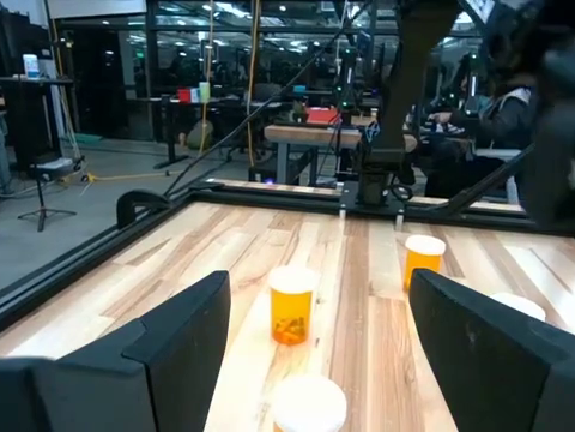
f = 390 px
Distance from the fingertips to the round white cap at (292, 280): 0.27 metres.
